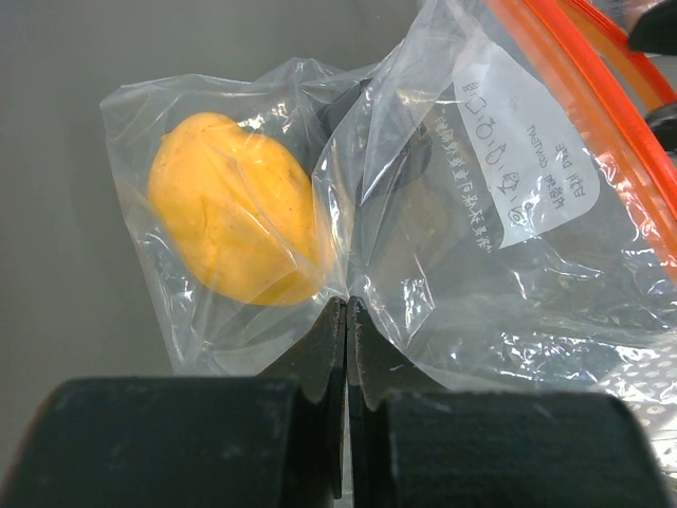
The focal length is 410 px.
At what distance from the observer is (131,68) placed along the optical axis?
0.680 feet

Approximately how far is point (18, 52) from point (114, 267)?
111 mm

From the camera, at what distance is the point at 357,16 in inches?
9.77

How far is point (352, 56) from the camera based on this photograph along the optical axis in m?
0.244

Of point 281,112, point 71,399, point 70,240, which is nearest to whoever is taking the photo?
point 71,399

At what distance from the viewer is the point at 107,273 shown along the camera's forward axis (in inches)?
7.64

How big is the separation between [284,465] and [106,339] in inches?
7.50

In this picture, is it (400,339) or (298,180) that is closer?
(298,180)

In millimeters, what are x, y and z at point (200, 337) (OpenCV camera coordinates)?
(-68, 39, 195)

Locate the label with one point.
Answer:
(529, 159)

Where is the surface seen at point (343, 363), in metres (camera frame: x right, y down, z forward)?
(0.000, 0.024, 0.090)

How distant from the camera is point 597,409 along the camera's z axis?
3.2 cm

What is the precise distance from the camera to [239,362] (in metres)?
0.196

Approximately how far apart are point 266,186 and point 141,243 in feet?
0.268

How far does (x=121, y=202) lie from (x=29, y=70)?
0.075m

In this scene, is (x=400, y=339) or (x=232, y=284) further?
(x=400, y=339)

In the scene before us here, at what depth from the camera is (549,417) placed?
3.2 cm

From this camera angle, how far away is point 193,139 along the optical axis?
15.8 centimetres
